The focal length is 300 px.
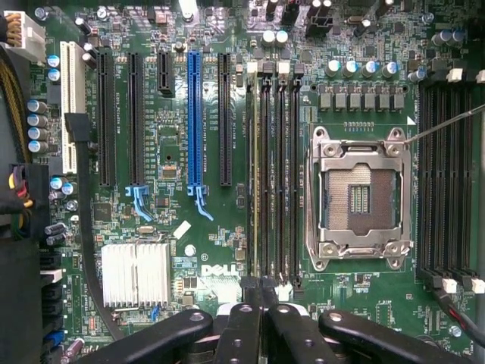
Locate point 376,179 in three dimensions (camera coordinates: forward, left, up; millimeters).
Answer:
(212, -96, 5)

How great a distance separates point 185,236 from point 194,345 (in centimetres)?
12.3

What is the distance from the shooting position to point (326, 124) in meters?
0.213

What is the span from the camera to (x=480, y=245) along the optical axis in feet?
0.709

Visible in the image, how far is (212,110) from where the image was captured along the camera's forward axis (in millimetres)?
210

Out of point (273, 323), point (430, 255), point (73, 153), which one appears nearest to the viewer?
point (273, 323)

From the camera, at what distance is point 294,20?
0.207 m

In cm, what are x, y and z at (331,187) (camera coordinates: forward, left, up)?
(21.1, -6.4, -0.1)

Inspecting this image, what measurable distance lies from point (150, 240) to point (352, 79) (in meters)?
0.184

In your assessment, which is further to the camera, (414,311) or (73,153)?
(414,311)

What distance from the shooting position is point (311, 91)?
8.33 inches

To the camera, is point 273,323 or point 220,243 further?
point 220,243

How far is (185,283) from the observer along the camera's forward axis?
8.38 inches

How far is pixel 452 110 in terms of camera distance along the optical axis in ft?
0.699

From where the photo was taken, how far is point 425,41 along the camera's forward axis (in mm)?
213

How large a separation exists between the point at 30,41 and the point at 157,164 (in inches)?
4.34

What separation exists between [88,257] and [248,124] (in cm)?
14.4

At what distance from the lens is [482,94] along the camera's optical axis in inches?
8.44

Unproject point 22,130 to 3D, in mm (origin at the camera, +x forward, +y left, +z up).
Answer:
(199, 148, 37)

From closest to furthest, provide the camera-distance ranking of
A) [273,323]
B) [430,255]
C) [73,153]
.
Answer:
[273,323], [73,153], [430,255]

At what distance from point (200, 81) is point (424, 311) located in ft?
0.765

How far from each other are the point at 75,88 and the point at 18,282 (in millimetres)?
123
